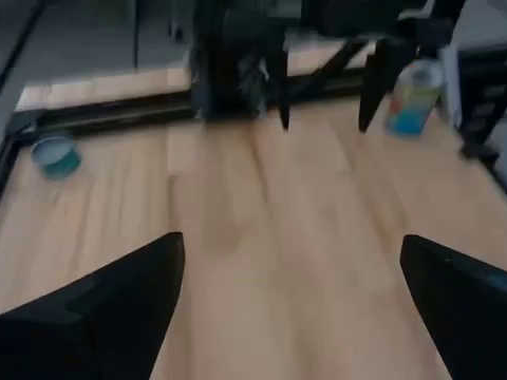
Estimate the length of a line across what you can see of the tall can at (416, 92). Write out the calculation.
Physical size ≈ 11.5 cm
Edge pixels: (401, 134), (428, 61)
Size in pixels = √((428 − 401)² + (134 − 61)²) = 78 px
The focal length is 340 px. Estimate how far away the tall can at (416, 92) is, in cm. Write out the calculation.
Distance = focal length × physical size ÷ size in pixels = 340 × 11.5 ÷ 78 = 50.1 cm
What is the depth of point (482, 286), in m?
0.074
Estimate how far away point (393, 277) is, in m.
0.415
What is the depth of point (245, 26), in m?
0.255
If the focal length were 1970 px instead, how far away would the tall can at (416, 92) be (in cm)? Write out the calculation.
Distance = focal length × physical size ÷ size in pixels = 1970 × 11.5 ÷ 78 = 290.4 cm
